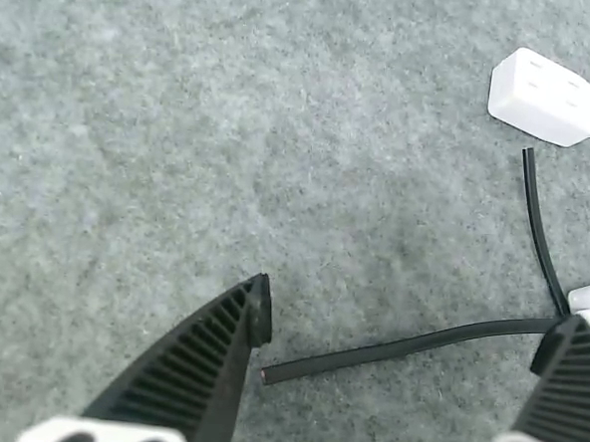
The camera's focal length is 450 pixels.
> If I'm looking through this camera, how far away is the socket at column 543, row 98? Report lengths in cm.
The socket at column 543, row 98 sits about 20 centimetres away.
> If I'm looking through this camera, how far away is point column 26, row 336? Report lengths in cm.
Point column 26, row 336 sits about 13 centimetres away.
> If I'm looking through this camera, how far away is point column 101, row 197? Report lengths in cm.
Point column 101, row 197 sits about 15 centimetres away.
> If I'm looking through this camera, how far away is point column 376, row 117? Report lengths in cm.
Point column 376, row 117 sits about 19 centimetres away.
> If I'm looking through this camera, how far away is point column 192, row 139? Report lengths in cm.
Point column 192, row 139 sits about 16 centimetres away.
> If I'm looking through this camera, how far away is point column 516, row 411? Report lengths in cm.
Point column 516, row 411 sits about 17 centimetres away.
